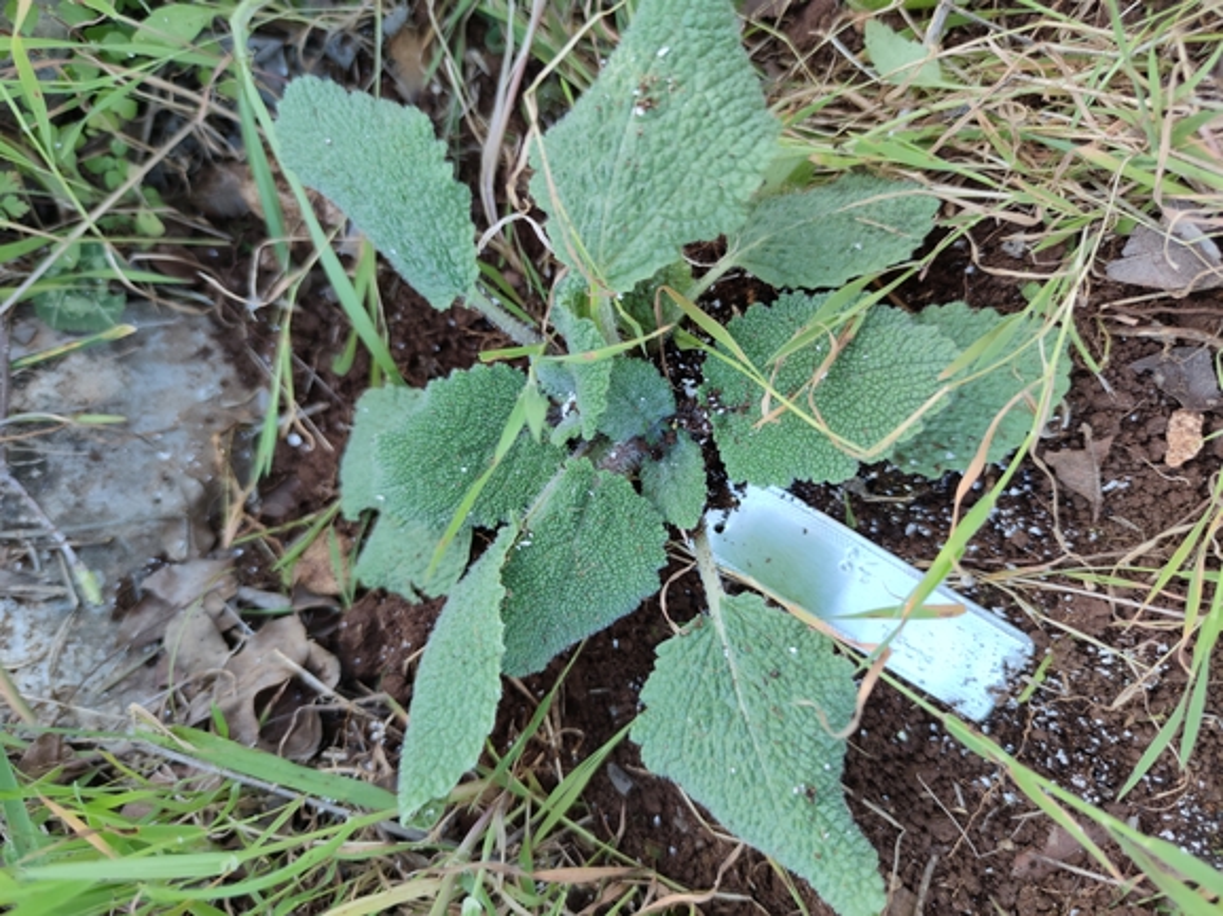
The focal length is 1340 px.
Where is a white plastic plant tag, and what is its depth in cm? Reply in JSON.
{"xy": [866, 589], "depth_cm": 41.6}
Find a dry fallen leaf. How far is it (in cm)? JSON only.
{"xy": [263, 678], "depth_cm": 47.6}
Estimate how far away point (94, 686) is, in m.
0.485
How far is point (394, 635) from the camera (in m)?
0.478
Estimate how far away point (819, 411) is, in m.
0.399
